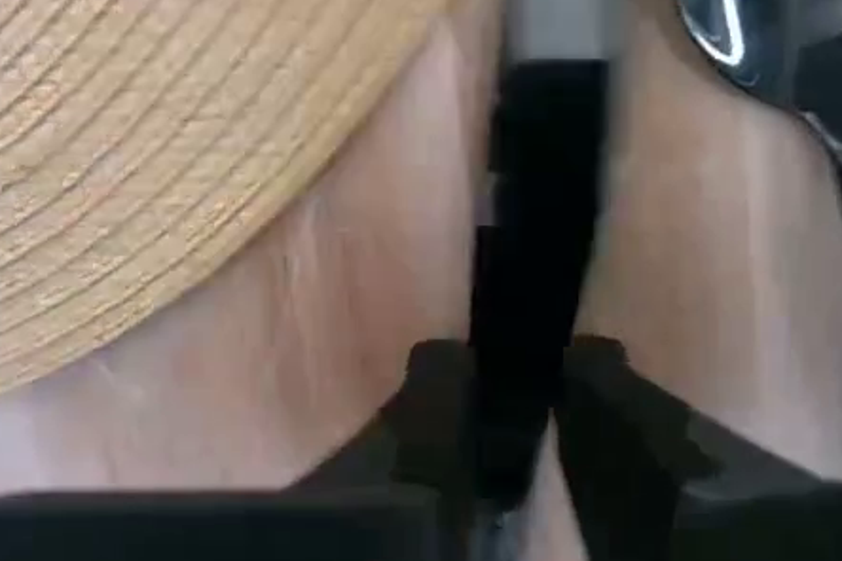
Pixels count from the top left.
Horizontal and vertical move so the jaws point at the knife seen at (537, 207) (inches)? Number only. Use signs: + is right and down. (0.1, -1.2)
